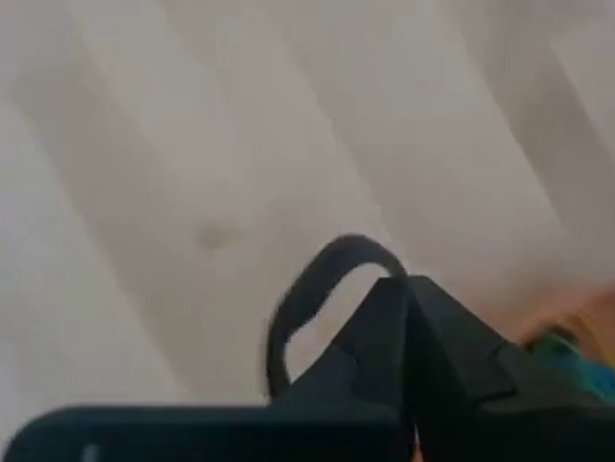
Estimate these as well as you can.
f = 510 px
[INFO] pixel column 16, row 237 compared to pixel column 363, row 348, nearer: Pixel column 363, row 348
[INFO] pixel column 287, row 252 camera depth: 282 millimetres
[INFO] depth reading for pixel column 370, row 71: 285 millimetres
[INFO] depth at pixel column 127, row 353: 277 millimetres
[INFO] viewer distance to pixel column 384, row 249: 285 millimetres
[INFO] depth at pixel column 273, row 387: 281 millimetres
